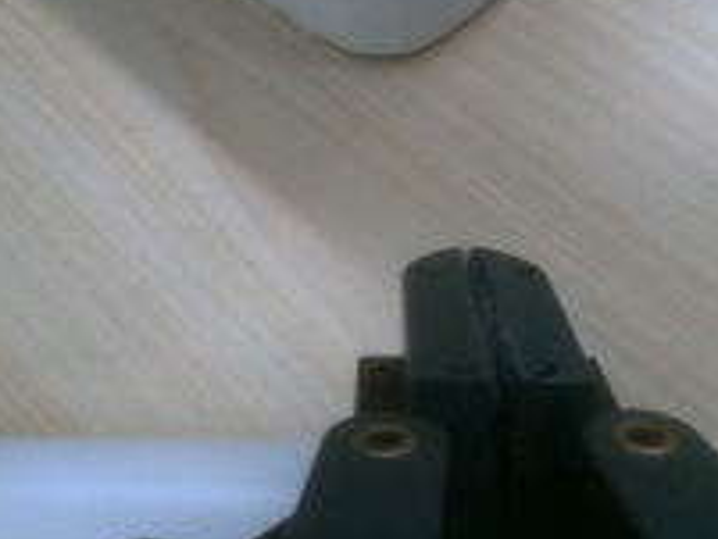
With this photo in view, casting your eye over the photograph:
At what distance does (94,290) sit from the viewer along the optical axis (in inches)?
5.84

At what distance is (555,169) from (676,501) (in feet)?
0.365

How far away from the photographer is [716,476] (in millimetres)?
64

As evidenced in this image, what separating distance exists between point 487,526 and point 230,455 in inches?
1.34

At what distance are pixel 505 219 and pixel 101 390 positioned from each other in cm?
8.4

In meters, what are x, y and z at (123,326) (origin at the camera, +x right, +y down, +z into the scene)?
(-0.043, 0.011, 0.145)

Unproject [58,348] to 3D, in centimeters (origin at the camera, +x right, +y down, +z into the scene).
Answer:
(-5.4, 1.4, 14.3)

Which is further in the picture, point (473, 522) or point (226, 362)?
point (226, 362)

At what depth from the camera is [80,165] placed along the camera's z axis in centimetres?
16.1

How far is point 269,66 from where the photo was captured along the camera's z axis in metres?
0.174

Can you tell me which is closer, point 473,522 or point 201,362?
point 473,522

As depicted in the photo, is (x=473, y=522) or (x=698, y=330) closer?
(x=473, y=522)

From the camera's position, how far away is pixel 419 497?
0.064 metres

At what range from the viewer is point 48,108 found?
0.547 feet

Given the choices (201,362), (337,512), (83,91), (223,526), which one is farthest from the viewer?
(83,91)

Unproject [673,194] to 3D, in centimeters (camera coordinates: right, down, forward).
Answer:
(6.7, -1.6, 16.2)

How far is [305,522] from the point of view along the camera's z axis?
6.1cm

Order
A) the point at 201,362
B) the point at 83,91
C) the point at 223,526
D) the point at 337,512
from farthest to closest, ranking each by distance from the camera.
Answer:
1. the point at 83,91
2. the point at 201,362
3. the point at 223,526
4. the point at 337,512

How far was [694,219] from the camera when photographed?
0.159m

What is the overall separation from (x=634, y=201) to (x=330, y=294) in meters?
0.067

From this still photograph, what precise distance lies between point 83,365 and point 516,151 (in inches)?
3.79

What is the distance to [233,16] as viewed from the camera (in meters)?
0.180

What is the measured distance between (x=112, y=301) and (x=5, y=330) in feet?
0.063
